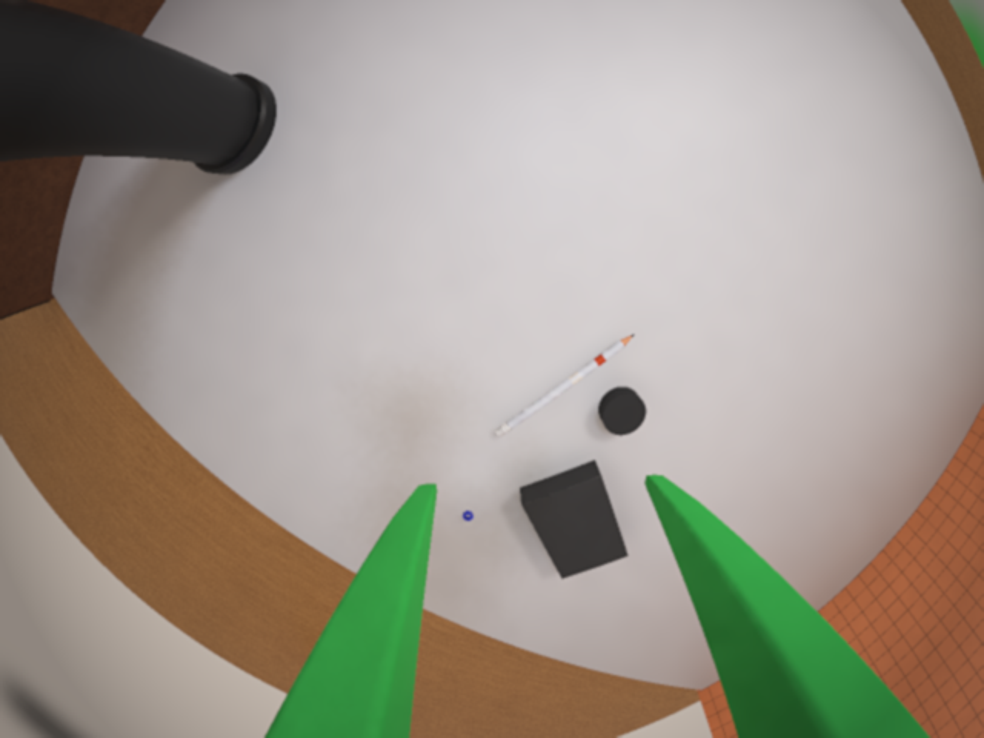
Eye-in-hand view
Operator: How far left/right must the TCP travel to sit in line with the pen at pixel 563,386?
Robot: right: 4.4 cm
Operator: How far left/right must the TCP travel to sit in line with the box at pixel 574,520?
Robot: right: 6.3 cm
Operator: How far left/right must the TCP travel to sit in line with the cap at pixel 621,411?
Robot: right: 9.3 cm
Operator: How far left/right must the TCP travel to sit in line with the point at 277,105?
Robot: left: 18.9 cm
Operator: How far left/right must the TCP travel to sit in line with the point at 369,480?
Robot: left: 13.1 cm
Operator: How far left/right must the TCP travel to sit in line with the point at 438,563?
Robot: left: 7.2 cm
